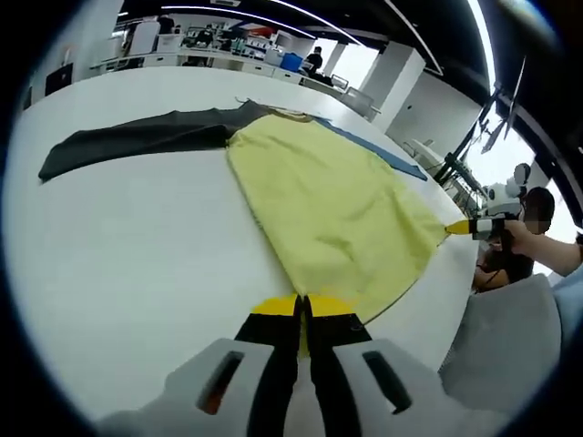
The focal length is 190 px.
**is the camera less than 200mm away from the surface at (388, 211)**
no

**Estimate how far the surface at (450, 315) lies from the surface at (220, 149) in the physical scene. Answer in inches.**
14.5in

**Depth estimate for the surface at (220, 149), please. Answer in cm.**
21.4cm

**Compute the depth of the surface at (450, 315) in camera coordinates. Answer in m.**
0.169m

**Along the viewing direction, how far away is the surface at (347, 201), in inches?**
9.2in

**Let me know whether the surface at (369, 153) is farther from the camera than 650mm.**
no

